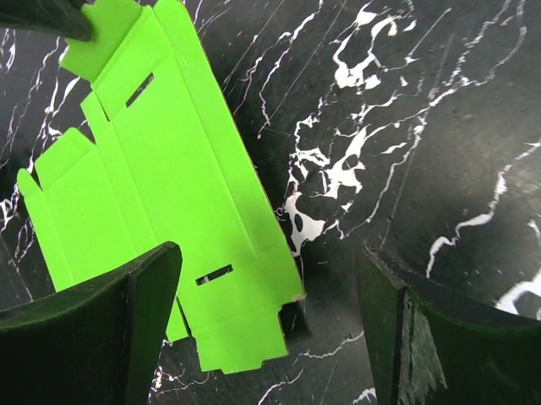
1. farther from camera: the point at (x=255, y=47) than the point at (x=30, y=87)? Format: JSON
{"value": false}
2. farther from camera: the sheet at pixel (x=170, y=169) than the point at (x=98, y=214)? Format: JSON
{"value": false}
3. farther from camera: the point at (x=97, y=354) than the point at (x=9, y=105)? Format: JSON
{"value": false}
4. farther from camera: the point at (x=115, y=303) than the point at (x=319, y=150)? Format: JSON
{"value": false}
5. Say how far the sheet at pixel (x=170, y=169) is from the point at (x=97, y=354). Answer in centimeters. Roughly is fine. Format: JSON
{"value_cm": 15}
6. How distant is the point at (x=255, y=47) from the point at (x=98, y=214), in centimeters? Roughly is fine. Format: JSON
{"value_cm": 16}
